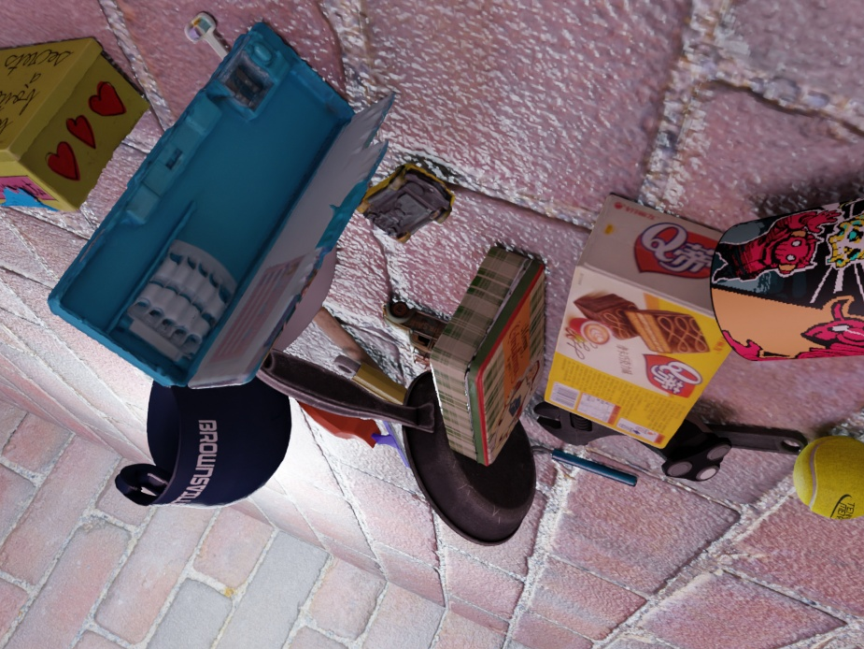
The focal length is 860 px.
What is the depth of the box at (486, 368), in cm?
71.9
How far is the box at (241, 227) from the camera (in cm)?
50.7
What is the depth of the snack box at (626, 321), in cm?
62.6
